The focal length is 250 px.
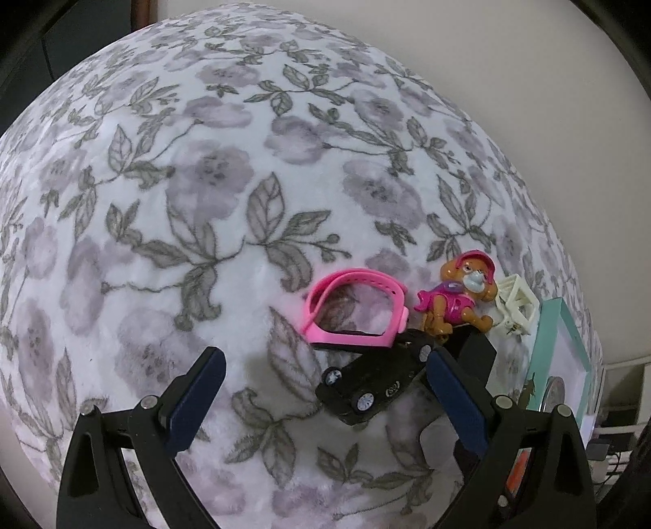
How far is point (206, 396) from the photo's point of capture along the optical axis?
8.5 cm

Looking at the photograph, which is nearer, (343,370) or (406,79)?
(343,370)

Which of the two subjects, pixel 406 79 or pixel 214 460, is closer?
pixel 214 460

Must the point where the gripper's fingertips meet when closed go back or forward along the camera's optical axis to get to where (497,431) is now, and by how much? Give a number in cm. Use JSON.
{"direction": "back", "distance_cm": 8.1}

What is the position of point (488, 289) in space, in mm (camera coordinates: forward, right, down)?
(158, 122, 7)

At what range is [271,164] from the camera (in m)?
0.166

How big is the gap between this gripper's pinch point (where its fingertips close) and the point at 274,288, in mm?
44

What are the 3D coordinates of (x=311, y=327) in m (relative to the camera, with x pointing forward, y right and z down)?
(0.129, -0.006, 0.025)

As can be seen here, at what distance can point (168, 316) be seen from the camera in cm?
12.3

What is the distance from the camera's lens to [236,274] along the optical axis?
0.461ft

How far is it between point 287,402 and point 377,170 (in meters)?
0.185

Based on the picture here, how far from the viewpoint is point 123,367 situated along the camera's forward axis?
105mm

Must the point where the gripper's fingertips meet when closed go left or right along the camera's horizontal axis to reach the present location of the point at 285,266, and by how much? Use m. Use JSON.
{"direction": "left", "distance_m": 0.023}

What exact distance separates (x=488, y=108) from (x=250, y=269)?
43.8 cm

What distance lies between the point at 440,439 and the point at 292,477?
98mm

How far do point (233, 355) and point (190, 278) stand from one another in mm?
51

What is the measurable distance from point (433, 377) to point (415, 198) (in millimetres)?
152

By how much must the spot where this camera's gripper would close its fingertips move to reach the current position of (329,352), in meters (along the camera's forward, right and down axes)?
(0.014, 0.003, 0.008)

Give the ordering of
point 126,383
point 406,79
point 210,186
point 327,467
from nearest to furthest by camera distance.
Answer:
1. point 126,383
2. point 327,467
3. point 210,186
4. point 406,79

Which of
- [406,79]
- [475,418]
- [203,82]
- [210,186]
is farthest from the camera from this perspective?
[406,79]

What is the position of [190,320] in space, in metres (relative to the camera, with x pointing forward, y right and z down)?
(0.126, -0.076, 0.023)

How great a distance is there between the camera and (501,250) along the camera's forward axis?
219 mm

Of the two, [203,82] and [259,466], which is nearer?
[259,466]

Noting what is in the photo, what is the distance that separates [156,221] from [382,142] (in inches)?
7.91

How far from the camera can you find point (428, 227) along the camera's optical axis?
0.192m

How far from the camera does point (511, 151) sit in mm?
293

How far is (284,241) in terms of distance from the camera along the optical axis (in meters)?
0.153
